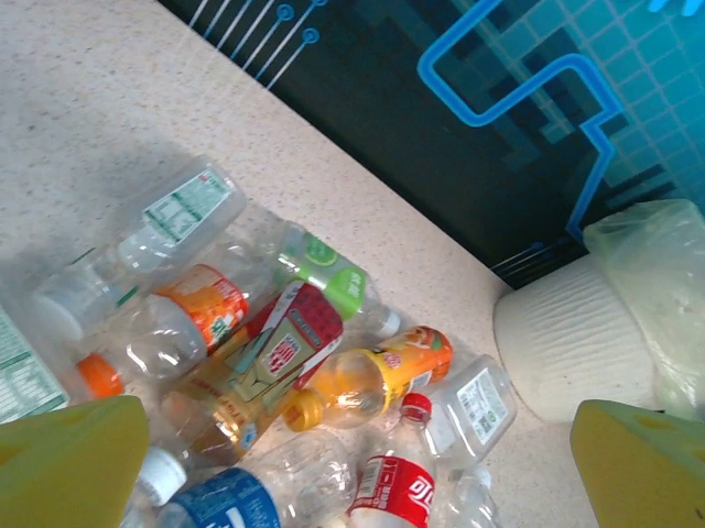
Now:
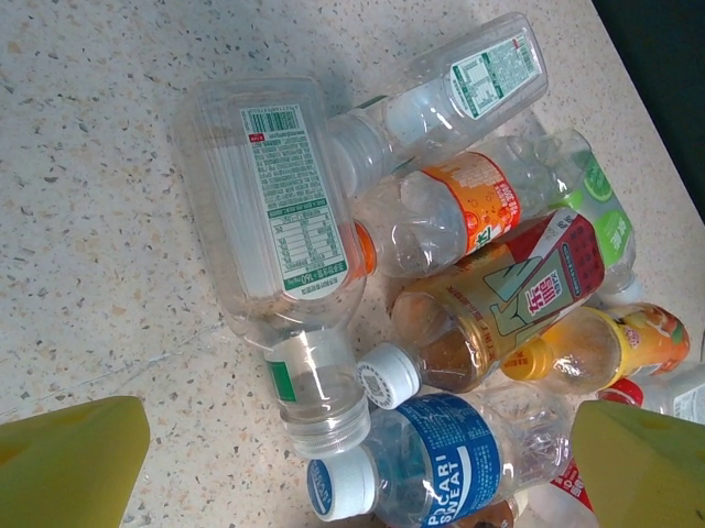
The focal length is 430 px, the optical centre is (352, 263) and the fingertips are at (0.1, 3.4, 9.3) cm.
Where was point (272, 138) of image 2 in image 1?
out of view
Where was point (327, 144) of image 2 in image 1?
[29, 307]
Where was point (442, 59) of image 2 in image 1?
[135, 208]
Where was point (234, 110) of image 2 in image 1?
out of view
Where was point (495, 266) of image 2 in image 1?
[233, 348]
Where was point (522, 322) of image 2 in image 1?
[265, 384]
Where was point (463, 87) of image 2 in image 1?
[160, 223]
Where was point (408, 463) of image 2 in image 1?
out of view
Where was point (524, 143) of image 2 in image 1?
[243, 243]
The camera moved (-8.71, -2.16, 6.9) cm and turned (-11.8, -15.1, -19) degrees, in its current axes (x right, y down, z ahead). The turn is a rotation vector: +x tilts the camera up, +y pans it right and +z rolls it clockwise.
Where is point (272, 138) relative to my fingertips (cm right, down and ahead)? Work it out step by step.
In image 1: out of view, so can't triangulate
Estimated depth ≈ 16.4 cm
Right of the camera = (x - centre x) · depth / focal length = (272 - 352) · 16.4 / 430 = -3.1 cm
Down from the camera = (y - centre y) · depth / focal length = (138 - 263) · 16.4 / 430 = -4.8 cm
From the fingertips = (right, down, depth) - fingertips = (-3.1, -4.8, 16.4) - (0.1, 3.4, 9.3) = (-3.2, -8.2, 7.1) cm
Would closing now pinch that exact spot? no
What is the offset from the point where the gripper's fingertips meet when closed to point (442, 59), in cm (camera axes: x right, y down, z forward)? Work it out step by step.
In image 1: (135, 208)
Lens distortion: small
With the camera's turn undone = (135, 208) rotated by (11.8, 15.1, 19) degrees = (295, 75)
Shift in x = 295 - 442 = -147 px
Pixels from centre = 295 - 352 = -57 px
Depth = (focal length · move right - pixels from centre · move ahead) / shift = (430 · (-8.71) - (-57) · 6.9) / (-147) = (-3745.3 - (-393.3)) / (-147) = -3352 / (-147) = 22.8 cm
Right of the camera = (x - centre x) · depth / focal length = (442 - 352) · 22.8 / 430 = 4.8 cm
Down from the camera = (y - centre y) · depth / focal length = (59 - 263) · 22.8 / 430 = -10.8 cm
From the fingertips = (right, down, depth) - fingertips = (4.8, -10.8, 22.8) - (0.1, 3.4, 9.3) = (4.7, -14.2, 13.5) cm
Would closing now pinch that exact spot? no
